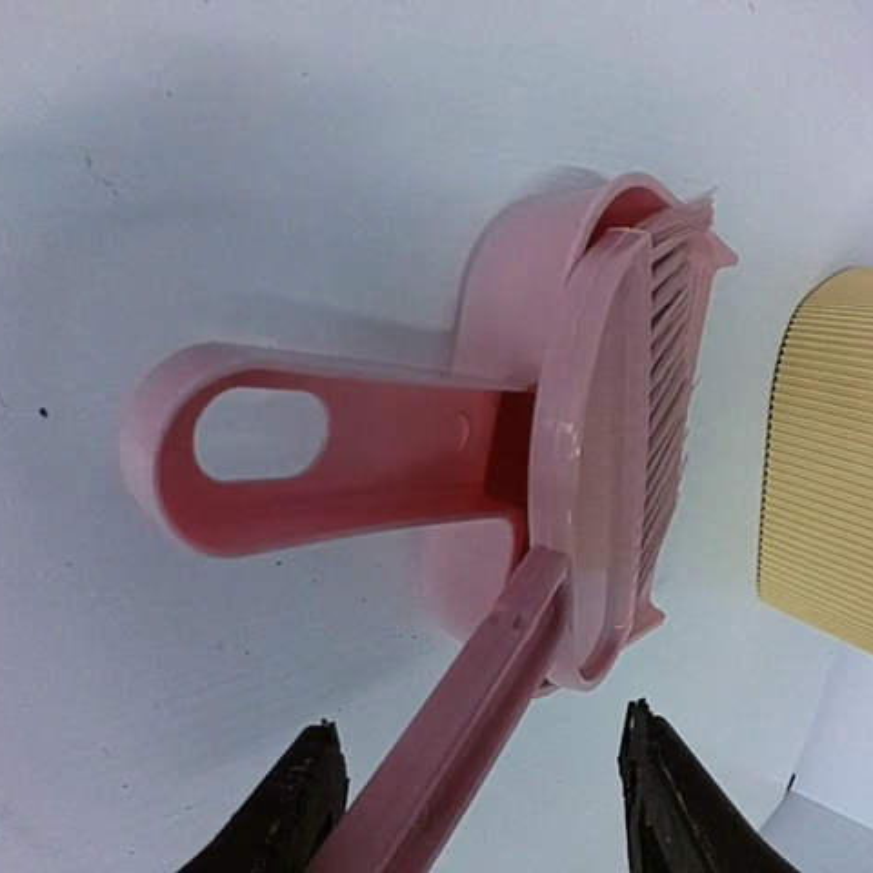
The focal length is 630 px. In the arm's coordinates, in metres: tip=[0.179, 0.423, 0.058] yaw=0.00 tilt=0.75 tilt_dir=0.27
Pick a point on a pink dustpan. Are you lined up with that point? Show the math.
Pink dustpan: at (390, 455)
Going straight down, the gripper lands at: (305, 613)
Gap right in the image ≈ 0.007 m
Gap up in the image ≈ 0.044 m
Image right, in the arm's axes = (cos(yaw), sin(yaw)) = (cos(0.00), sin(0.00)) = (1.000, 0.000)
Image up, in the arm's axes = (-sin(yaw), cos(yaw)) = (0.000, 1.000)
Move = gap right × image right + gap up × image up = 0.007 × (1.000, 0.000) + 0.044 × (0.000, 1.000) = (0.007, 0.044) m
Goal = tip + move = (0.179, 0.423) + (0.007, 0.044) = (0.186, 0.467) m
Length of the move = √(0.007² + 0.044²) = 0.045 m
Lined up (within 0.02 m)? 0.045 ≥ 0.02, so no
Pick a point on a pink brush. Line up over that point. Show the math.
Pink brush: at (601, 419)
Going straight down, the gripper lands at: (305, 613)
Gap right in the image ≈ 0.048 m
Gap up in the image ≈ 0.045 m
Image right, in the arm's axes = (cos(yaw), sin(yaw)) = (cos(0.00), sin(0.00)) = (1.000, 0.000)
Image up, in the arm's axes = (-sin(yaw), cos(yaw)) = (0.000, 1.000)
Move = gap right × image right + gap up × image up = 0.048 × (1.000, 0.000) + 0.045 × (0.000, 1.000) = (0.048, 0.045) m
Goal = tip + move = (0.179, 0.423) + (0.048, 0.045) = (0.227, 0.468) m
Length of the move = √(0.048² + 0.045²) = 0.066 m
Lined up to begin with (within 0.02 m)? 0.066 ≥ 0.02, so no
